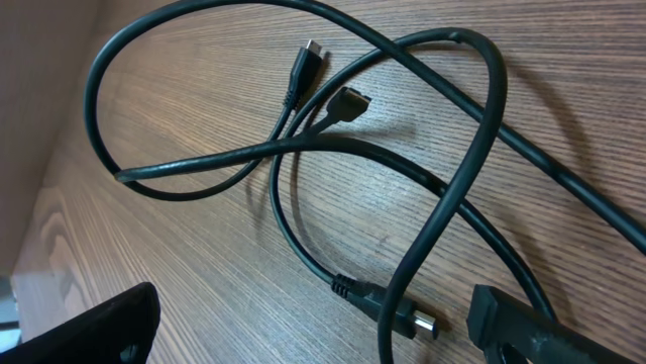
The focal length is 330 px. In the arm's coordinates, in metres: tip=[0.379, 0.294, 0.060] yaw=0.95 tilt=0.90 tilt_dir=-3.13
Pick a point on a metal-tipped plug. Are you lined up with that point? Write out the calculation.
Metal-tipped plug: at (419, 324)
Spot straight below the gripper: (412, 289)
Error right in the image ≈ 0.005 m
Error up in the image ≈ -0.014 m
Image right, in the arm's axes = (cos(yaw), sin(yaw)) = (cos(0.95), sin(0.95)) = (0.582, 0.813)
Image up, in the arm's axes = (-sin(yaw), cos(yaw)) = (-0.813, 0.582)
Move = error right × image right + error up × image up = 0.005 × (0.582, 0.813) + (-0.014) × (-0.813, 0.582) = (0.014, -0.004) m
Target = tip + move = (0.379, 0.294) + (0.014, -0.004) = (0.393, 0.290) m
Distance to move = √(0.014² + (-0.004)²) = 0.015 m
Lined up (within 0.02 m)? 0.015 < 0.02, so yes
